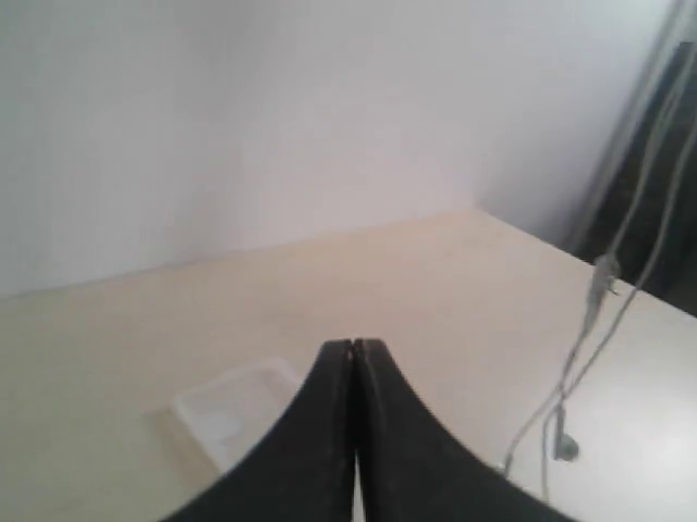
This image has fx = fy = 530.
1. Is pixel (347, 119) at less than 100 cm from the camera? (yes/no)
Yes.
2. Any case in view? (yes/no)
Yes.
3. what depth is pixel (351, 131) at
(in cm) Tell me briefly.
Approximately 78.8 cm.
